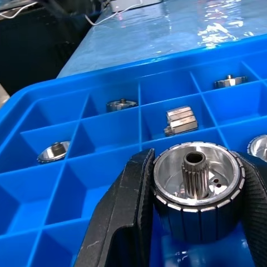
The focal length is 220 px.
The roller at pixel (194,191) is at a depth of 7.6 cm.
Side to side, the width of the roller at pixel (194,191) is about 3.1 cm.
